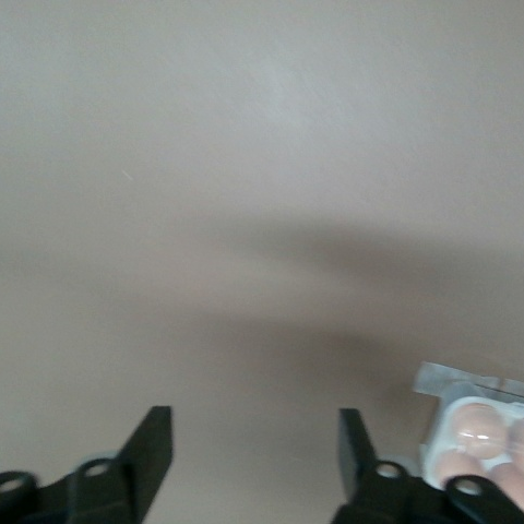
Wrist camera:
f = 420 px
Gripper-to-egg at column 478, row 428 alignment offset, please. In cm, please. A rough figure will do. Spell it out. right sixteen centimetres / down eight centimetres
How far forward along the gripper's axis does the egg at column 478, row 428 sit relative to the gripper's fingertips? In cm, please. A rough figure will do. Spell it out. sixteen centimetres
